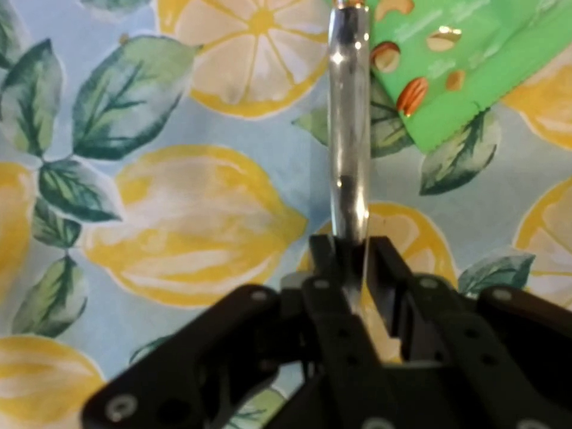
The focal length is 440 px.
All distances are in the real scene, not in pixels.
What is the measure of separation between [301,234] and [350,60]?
0.07 metres

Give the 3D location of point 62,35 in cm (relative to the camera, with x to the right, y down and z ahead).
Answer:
(-8.6, -6.9, 16.6)

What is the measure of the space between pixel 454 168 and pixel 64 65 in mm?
159

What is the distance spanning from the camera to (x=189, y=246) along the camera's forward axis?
178 mm

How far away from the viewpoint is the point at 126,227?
0.576ft

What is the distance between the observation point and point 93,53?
0.17 m

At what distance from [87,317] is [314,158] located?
11.4 centimetres

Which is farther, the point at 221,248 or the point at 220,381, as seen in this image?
the point at 221,248

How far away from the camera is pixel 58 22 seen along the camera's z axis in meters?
0.17

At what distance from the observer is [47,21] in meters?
0.17

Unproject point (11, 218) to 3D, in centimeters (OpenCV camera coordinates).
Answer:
(-10.8, 0.2, 16.9)

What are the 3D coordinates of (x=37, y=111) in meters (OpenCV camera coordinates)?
(-0.097, -0.040, 0.168)

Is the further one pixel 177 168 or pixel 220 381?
pixel 177 168

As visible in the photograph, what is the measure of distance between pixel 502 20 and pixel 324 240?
102mm

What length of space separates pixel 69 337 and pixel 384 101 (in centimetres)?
16.1

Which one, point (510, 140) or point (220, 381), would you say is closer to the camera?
point (220, 381)

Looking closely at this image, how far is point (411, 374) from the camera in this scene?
94 millimetres

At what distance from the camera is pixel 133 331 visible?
0.594 ft

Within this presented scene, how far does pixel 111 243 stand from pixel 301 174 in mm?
82

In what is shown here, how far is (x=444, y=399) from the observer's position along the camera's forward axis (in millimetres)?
87

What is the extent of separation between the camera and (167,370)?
9.1cm
